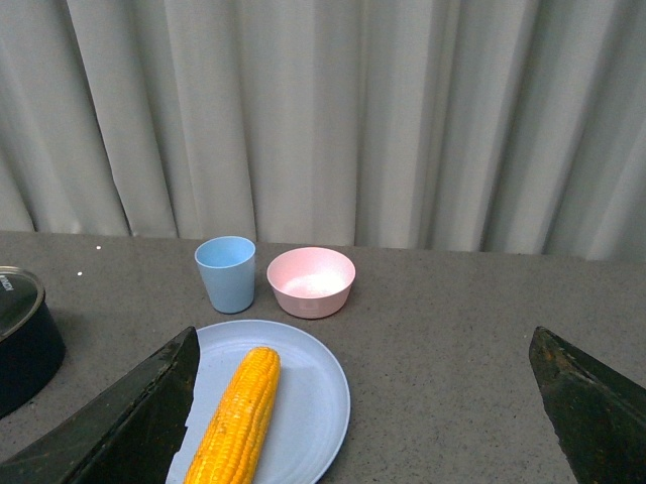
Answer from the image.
Q: How far apart are the jaw tips and the corn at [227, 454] (millimetres)?
A: 267 millimetres, roughly.
Q: I want to know how far the blue plate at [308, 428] is from the camera. In millimetres, please.
A: I'd say 384 millimetres.
Q: Could you tell me how far to the left or right the blue plate is from the fingers (millimetres)?
A: 23 millimetres left, more or less.
